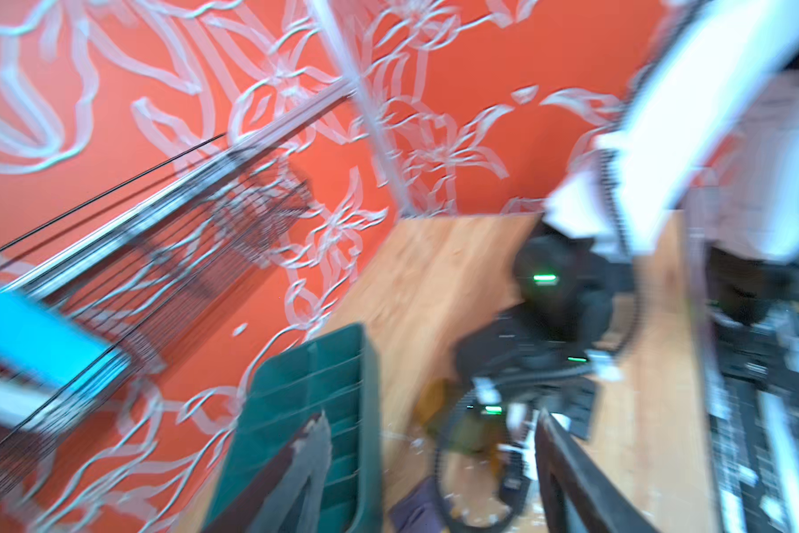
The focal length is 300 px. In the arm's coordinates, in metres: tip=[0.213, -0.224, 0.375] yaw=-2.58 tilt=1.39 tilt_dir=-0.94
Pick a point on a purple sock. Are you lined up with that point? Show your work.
Purple sock: pixel (416, 507)
Spot straight below the gripper: below the picture
Gap right in the picture: about -0.142 m
Gap up in the picture: about 0.076 m
Picture right, in the arm's axes = (cos(yaw), sin(yaw)) = (cos(-2.58), sin(-2.58)) = (-0.846, -0.533)
Picture up, in the arm's axes = (-sin(yaw), cos(yaw)) = (0.533, -0.846)
Move = gap right * picture right + gap up * picture up = -0.142 * (-0.846, -0.533) + 0.076 * (0.533, -0.846) = (0.161, 0.011) m
Goal = tip + move = (0.213, -0.224) + (0.161, 0.011) = (0.374, -0.213) m
Length of the move = sqrt(0.161^2 + 0.011^2) = 0.161 m
Lined up (within 0.02 m)? 0.161 >= 0.02, so no
